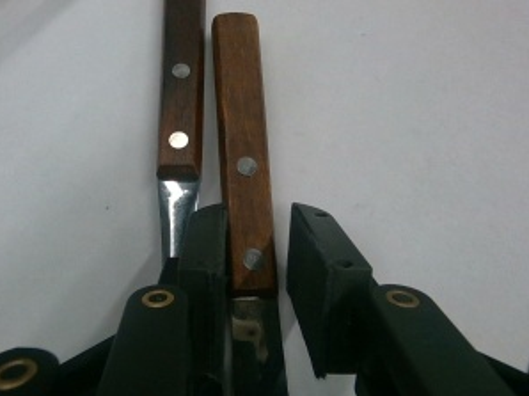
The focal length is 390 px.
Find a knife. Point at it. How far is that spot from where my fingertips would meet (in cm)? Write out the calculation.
Where the fingertips would meet: pixel (256, 238), depth: about 11.4 cm
Knife: pixel (183, 63), depth: about 11.5 cm
Ahead = object depth - fingertip depth = 11.5 - 11.4 = 0.1 cm
Right of the fingertips: about -2.2 cm
Down from the fingertips: about -5.2 cm
Total distance = sqrt(ahead^2 + right^2 + down^2) = sqrt(0.1^2 + (-2.2)^2 + (-5.2)^2) = 5.6 cm
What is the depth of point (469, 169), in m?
0.125
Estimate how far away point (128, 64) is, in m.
0.138
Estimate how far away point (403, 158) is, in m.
0.126
